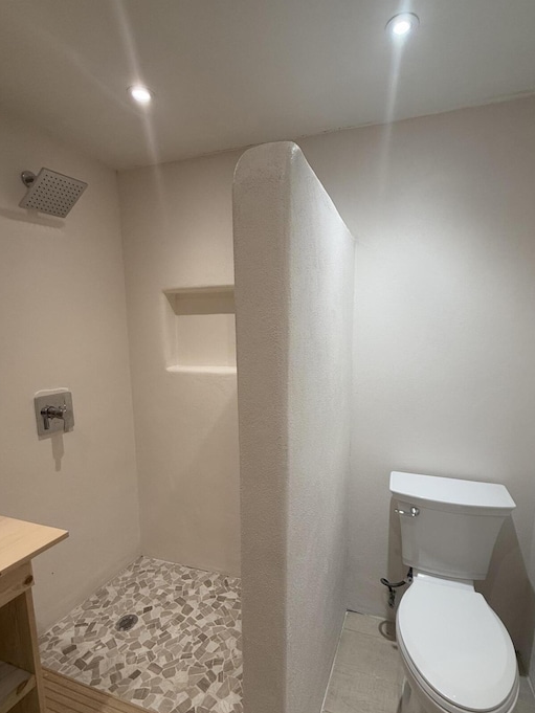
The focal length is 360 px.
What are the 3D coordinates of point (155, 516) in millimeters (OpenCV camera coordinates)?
(-671, 985, 2153)

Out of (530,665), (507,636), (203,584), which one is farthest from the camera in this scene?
(203,584)

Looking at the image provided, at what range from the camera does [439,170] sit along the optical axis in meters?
1.49

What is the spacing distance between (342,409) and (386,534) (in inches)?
28.0

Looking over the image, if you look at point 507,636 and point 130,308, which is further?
point 130,308

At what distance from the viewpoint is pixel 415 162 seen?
60.0 inches

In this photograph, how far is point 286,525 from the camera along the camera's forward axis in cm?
79

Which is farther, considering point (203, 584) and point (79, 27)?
point (203, 584)

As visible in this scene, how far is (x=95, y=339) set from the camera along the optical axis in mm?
1934

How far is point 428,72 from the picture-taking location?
126 cm

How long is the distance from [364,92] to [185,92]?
642mm

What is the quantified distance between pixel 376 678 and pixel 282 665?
2.98 feet

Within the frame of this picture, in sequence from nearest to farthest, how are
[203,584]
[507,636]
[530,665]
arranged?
1. [507,636]
2. [530,665]
3. [203,584]

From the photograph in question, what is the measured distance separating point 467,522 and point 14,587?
1544 millimetres

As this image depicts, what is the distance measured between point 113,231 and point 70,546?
5.35 feet

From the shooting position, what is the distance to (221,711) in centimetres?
125

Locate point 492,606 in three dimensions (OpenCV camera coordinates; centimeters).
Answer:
(103, 115, 147)

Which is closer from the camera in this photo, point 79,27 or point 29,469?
point 79,27

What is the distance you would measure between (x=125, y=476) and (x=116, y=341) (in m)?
0.78

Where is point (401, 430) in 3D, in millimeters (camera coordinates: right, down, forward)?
(621, 351, 1590)

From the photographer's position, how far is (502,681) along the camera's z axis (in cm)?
89

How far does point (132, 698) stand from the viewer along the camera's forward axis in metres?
1.31

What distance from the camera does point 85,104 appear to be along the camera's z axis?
1.49 meters
